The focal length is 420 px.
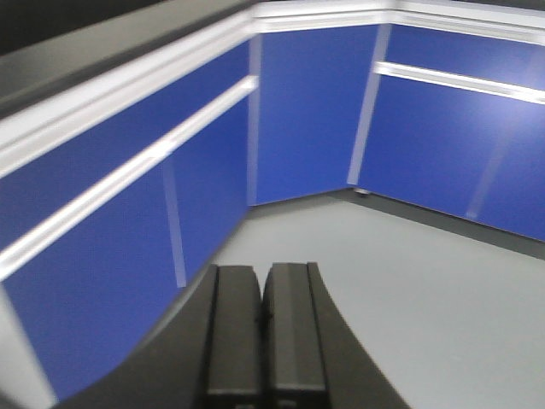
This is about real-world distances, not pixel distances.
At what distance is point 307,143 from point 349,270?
0.41 m

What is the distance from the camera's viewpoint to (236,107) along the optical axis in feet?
3.53

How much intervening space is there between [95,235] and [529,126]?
110.7 cm

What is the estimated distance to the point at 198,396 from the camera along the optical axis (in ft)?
0.24

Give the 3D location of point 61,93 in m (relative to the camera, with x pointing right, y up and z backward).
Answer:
(-0.285, 0.150, -0.560)

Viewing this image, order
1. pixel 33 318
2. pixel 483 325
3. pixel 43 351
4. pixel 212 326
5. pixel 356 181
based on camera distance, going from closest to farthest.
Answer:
pixel 212 326, pixel 33 318, pixel 43 351, pixel 483 325, pixel 356 181

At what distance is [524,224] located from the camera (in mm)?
1302

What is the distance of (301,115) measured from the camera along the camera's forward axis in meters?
1.24

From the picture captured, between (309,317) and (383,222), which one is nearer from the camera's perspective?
(309,317)

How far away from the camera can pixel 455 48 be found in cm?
110.9

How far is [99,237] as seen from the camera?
72.7 centimetres

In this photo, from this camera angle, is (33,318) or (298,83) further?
(298,83)

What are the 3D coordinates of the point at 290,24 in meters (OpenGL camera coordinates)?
(0.044, 0.455, -1.050)

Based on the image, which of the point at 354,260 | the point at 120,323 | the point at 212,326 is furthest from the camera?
the point at 354,260

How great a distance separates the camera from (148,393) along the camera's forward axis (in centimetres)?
7.1

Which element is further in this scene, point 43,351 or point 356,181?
point 356,181

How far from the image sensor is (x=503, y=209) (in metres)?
1.30

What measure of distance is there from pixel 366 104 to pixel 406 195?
34.5 cm

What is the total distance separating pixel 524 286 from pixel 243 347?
1.42 m

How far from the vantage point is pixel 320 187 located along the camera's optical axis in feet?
4.78

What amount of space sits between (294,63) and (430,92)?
40.0 cm

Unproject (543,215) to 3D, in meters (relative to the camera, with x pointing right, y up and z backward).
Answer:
(0.793, -0.031, -1.262)

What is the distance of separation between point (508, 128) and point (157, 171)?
945 millimetres
